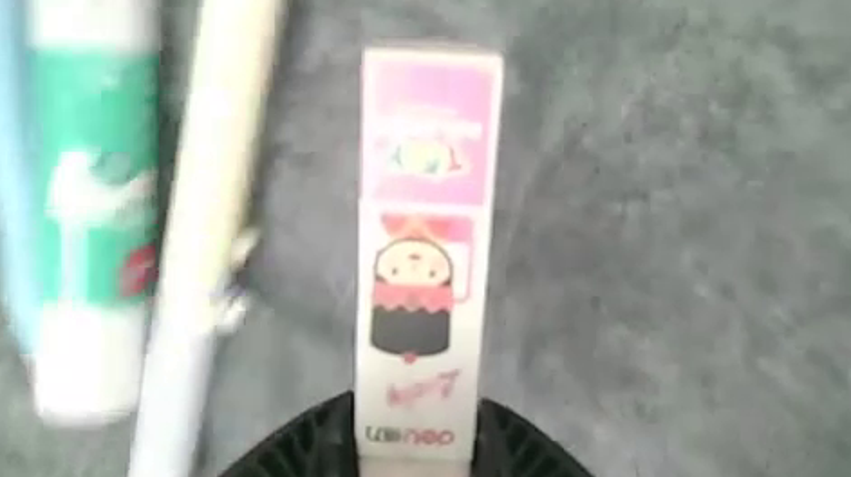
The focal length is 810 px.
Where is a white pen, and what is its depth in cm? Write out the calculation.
Location: (215, 134)
Opposite edges: (168, 213), (241, 224)
Size in the image = √((241 - 168)² + (224 - 213)²) = 74 px
Physical size ≈ 1.4 cm
Depth = focal length × physical size / size in the image = 810 × 1.4 / 74 = 15.3 cm
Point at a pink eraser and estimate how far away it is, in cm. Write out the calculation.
Location: (432, 224)
Opposite edges: (358, 273), (486, 277)
Size in the image = √((486 - 358)² + (277 - 273)²) = 128 px
Physical size ≈ 1.9 cm
Depth = focal length × physical size / size in the image = 810 × 1.9 / 128 = 12.0 cm
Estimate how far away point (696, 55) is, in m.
0.16
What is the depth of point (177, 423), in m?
0.17
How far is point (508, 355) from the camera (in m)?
0.18
